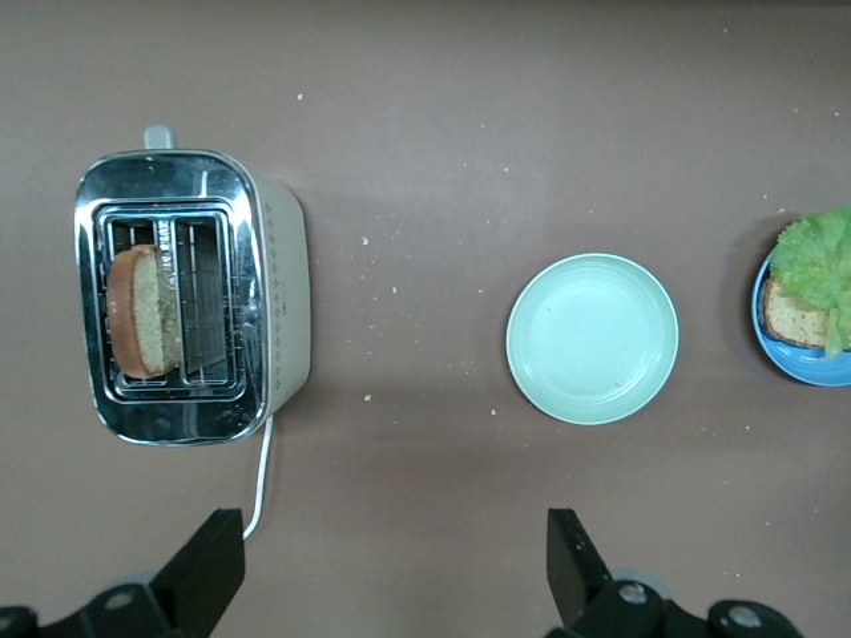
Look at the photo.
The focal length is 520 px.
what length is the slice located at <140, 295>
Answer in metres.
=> About 0.102 metres.
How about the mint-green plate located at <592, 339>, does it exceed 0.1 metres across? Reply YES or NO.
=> YES.
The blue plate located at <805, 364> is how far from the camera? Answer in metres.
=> About 0.598 metres.
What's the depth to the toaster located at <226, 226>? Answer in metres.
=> About 0.416 metres.
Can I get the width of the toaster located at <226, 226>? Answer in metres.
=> About 0.206 metres.
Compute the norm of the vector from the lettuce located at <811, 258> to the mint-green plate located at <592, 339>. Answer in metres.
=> About 0.251 metres.
